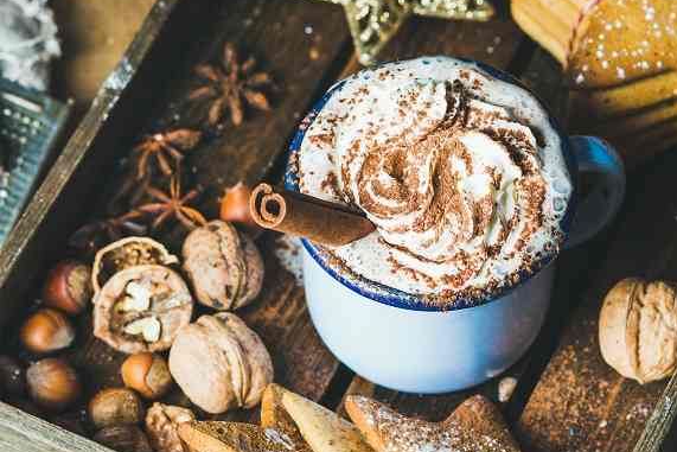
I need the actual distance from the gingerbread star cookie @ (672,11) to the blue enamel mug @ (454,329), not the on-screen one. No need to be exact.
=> Estimated: 13 cm.
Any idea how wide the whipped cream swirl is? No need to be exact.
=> Just about 8 cm.
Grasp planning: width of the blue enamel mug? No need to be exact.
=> I'd estimate 10 cm.
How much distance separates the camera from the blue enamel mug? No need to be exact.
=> Estimated at 73 cm.
